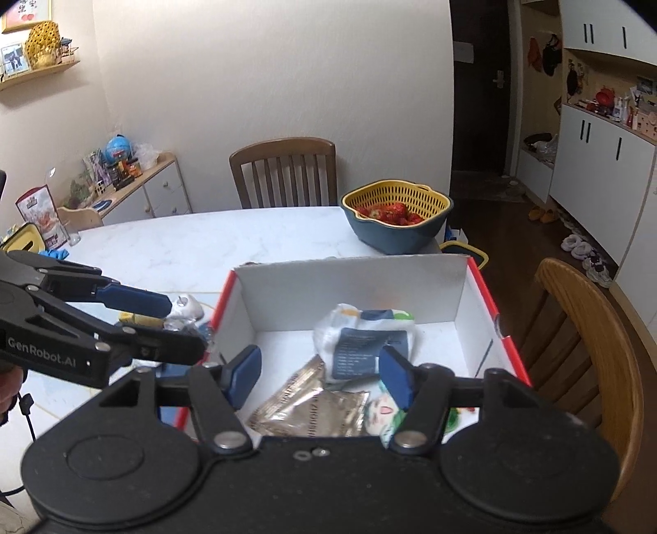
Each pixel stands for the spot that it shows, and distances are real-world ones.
how far point (535, 293) from point (282, 158)
=> The distance of point (535, 293) from point (282, 158) is about 43.7 inches.
how far point (554, 363) from point (110, 388)
=> The distance of point (554, 363) from point (110, 388) is about 24.9 inches.
how far point (511, 67) from point (196, 60)
=> The distance of point (511, 67) from point (196, 60) is about 107.8 inches.
the depth at point (554, 363)?
=> Relative to the camera, point (554, 363) sits at a depth of 17.2 inches.
Which is the more faraway one, point (110, 388) or point (282, 158)?
=> Of point (110, 388) and point (282, 158), the one with the larger depth is point (282, 158).
Looking at this photo, what's the depth of point (535, 293)?
=> The depth of point (535, 293) is 19.6 inches.
How far from the camera would you say point (419, 242) is?
=> The picture puts point (419, 242) at a depth of 19.3 inches.
